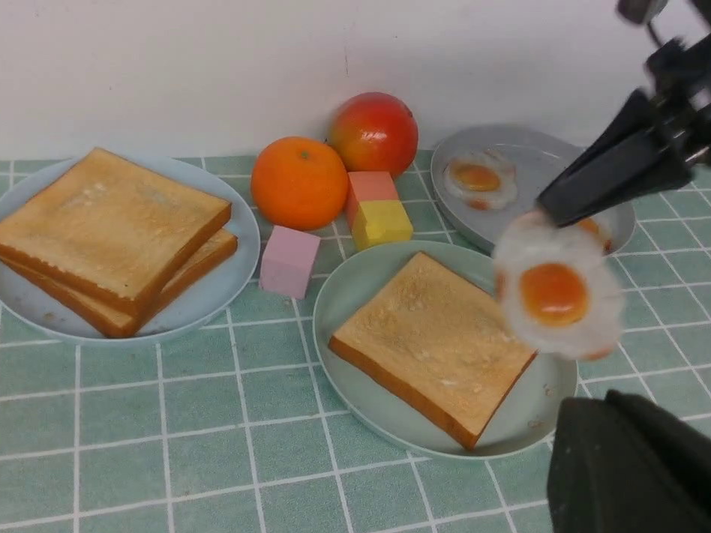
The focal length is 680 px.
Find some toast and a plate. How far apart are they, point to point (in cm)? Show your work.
Toast: pixel (425, 338), depth ~ 45.6 cm
Plate: pixel (522, 424), depth ~ 46.6 cm
Gap in the image plane ~ 9.0 cm
Depth gap = 46.6 - 45.6 = 1.0 cm
Straight-line distance = sqrt(gap in the image plane**2 + depth gap**2) = sqrt(9.0**2 + 1.0**2) = 9.1 cm
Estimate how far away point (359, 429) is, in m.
0.44
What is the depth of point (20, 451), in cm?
39.5
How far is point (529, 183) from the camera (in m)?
0.64
